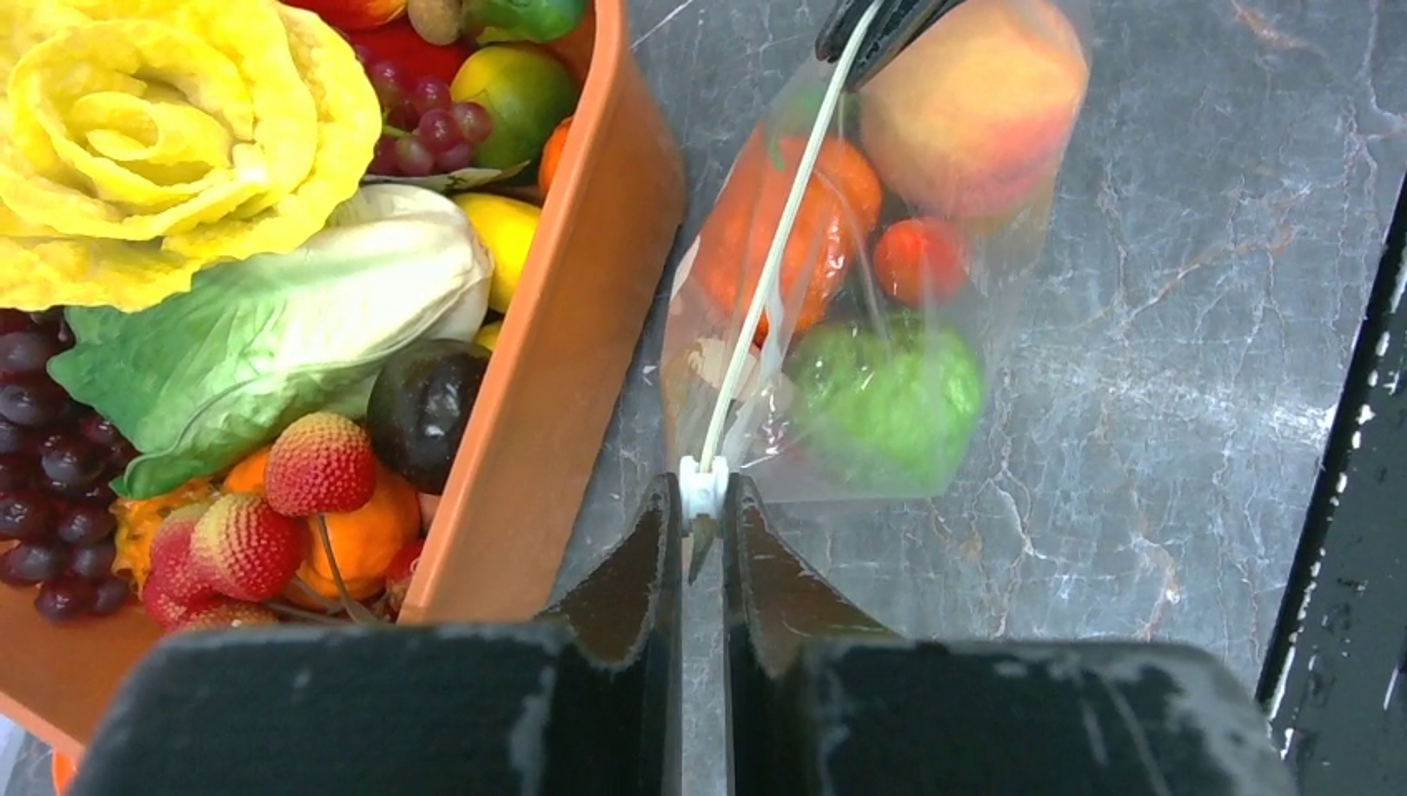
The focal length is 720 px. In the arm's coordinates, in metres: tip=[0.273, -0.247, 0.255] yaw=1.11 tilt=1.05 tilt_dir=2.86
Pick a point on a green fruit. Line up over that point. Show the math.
Green fruit: at (510, 78)
Where the gripper would land: (842, 494)
Offset right in the image ≈ -0.143 m
Offset up in the image ≈ 0.203 m
Image right, in the arm's axes = (cos(yaw), sin(yaw)) = (cos(1.11), sin(1.11)) = (0.445, 0.896)
Image up, in the arm's axes = (-sin(yaw), cos(yaw)) = (-0.896, 0.445)
Move = offset right × image right + offset up × image up = -0.143 × (0.445, 0.896) + 0.203 × (-0.896, 0.445) = (-0.246, -0.038) m
New position = tip + move = (0.273, -0.247) + (-0.246, -0.038) = (0.027, -0.285) m
Length of the move = √((-0.246)² + (-0.038)²) = 0.249 m
Lined up before moving (within 0.02 m)? 0.249 ≥ 0.02, so no
